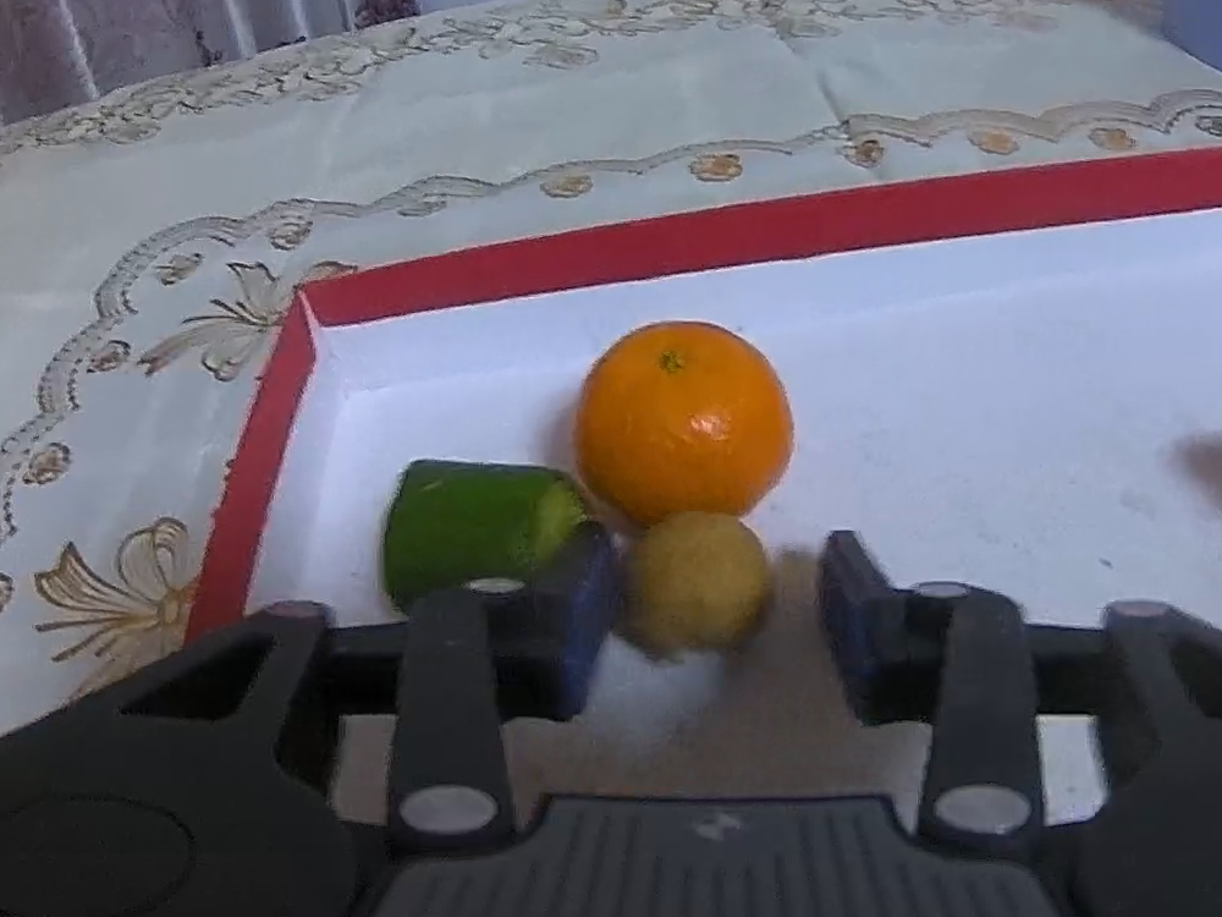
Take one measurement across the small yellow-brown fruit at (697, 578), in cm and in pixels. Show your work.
True span ≈ 2.4 cm
Edge pixels: (697, 512), (697, 651)
Apparent span = 651 − 512 = 139 px
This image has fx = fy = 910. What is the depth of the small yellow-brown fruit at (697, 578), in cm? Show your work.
Depth = focal length × true span / apparent span = 910 × 2.4 / 139 = 15.7 cm
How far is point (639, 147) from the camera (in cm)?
33.7
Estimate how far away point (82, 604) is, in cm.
17.3
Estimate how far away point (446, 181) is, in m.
0.33
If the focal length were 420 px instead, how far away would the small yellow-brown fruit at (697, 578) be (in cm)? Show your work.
Depth = focal length × true span / apparent span = 420 × 2.4 / 139 = 7.3 cm
